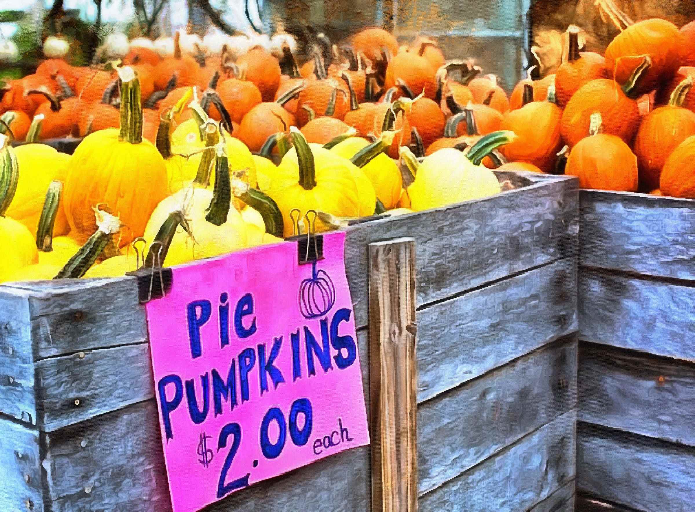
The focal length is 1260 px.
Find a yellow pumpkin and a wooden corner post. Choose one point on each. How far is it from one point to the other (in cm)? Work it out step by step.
Yellow pumpkin: pixel (116, 171), depth: about 148.5 cm
Wooden corner post: pixel (393, 375), depth: about 158.9 cm
Difference across the image: about 41.3 cm
Depth difference = 158.9 - 148.5 = 10.4 cm
Total distance = sqrt(difference across the image^2 + depth difference^2) = sqrt(41.3^2 + 10.4^2) = 42.6 cm
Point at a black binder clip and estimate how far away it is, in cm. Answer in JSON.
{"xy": [151, 274], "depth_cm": 131.3}
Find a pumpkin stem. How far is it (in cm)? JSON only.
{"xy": [220, 188], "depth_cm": 143.1}
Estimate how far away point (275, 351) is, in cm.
144.3
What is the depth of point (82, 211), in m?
1.495
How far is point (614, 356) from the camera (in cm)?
195.1
